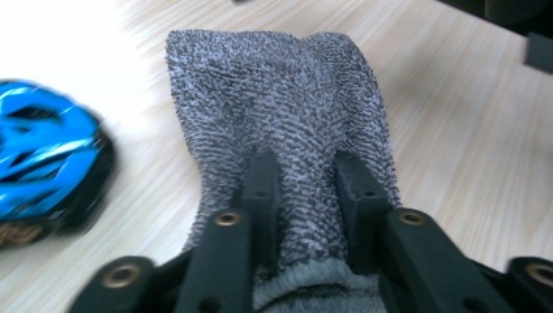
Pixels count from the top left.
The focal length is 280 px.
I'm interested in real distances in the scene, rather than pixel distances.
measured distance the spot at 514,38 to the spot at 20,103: 32.1 cm
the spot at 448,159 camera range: 15.1 cm
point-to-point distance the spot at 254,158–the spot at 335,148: 3.0 cm
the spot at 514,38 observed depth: 22.3 cm
